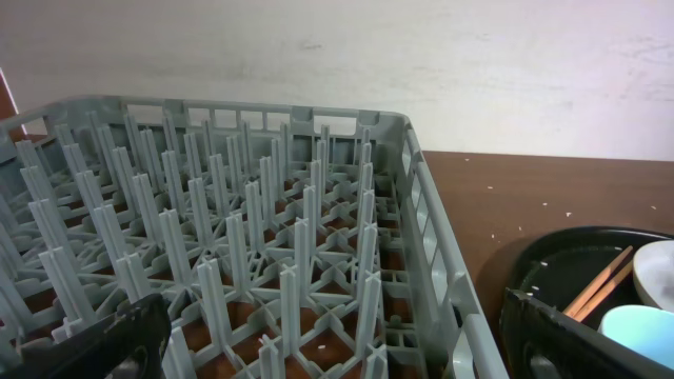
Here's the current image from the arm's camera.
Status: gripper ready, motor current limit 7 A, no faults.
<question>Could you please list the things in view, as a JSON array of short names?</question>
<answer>["grey dish rack with pegs", "brown table", "black round tray", "white bowl", "light blue bowl or cup", "wooden sticks", "pale wall", "black gripper fingers"]</answer>
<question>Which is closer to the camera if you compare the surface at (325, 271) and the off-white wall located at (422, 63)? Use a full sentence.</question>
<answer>In this photo, of the surface at (325, 271) and the off-white wall located at (422, 63), the one closer to the camera is the surface at (325, 271).</answer>
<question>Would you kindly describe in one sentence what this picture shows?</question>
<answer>A large grey plastic dish rack with upright pegs stands on a brown table beside a black tray holding dishes and wooden sticks, with a pale wall behind and black gripper fingers at the lower edges.</answer>
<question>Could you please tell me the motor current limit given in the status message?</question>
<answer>7 A</answer>
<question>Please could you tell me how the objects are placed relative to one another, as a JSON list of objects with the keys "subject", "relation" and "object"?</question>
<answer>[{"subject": "grey rack", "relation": "on", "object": "brown table"}, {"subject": "black tray", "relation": "next to", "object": "grey rack"}, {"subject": "wooden sticks", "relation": "in", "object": "black tray"}, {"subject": "light blue dish", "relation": "in", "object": "black tray"}, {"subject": "white bowl", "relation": "next to", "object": "light blue dish"}]</answer>
